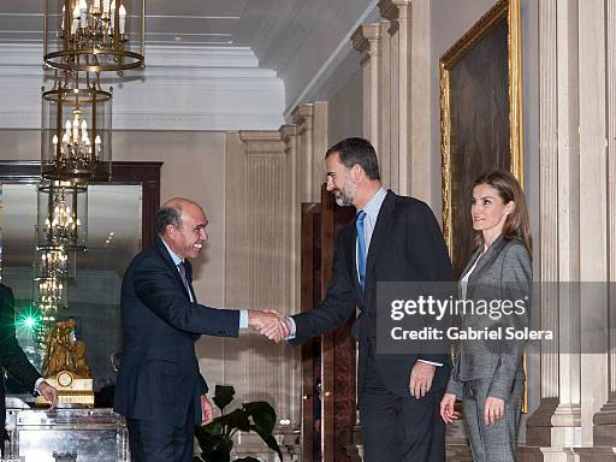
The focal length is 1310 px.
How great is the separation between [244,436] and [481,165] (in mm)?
6385

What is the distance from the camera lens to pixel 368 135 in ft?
29.6

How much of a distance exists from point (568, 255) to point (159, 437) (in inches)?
72.2

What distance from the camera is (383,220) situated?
4.91 m

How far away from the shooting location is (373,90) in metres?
8.92

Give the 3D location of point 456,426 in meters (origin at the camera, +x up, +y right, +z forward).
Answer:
(-1.05, 0.80, 7.02)

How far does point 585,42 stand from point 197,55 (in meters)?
7.38

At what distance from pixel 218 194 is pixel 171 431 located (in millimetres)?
7230

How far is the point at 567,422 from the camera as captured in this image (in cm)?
519

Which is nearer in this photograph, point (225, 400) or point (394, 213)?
point (394, 213)

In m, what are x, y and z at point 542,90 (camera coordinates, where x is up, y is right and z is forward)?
(0.59, 0.99, 5.55)

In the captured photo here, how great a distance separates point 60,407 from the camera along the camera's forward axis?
9.26 metres

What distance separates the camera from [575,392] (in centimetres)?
523

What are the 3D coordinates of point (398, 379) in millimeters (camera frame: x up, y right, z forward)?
(-538, 329, 4736)

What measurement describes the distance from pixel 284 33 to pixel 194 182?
6.94 ft

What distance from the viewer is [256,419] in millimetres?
11339

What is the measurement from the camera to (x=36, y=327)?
11900 mm

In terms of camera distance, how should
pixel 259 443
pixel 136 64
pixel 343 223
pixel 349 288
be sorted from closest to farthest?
pixel 349 288
pixel 136 64
pixel 343 223
pixel 259 443

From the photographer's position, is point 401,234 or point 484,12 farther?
point 484,12

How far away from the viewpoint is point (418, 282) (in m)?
4.82

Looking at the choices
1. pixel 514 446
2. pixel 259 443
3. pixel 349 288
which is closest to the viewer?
pixel 514 446

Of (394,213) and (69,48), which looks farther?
(69,48)

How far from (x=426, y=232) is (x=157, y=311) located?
51.0 inches
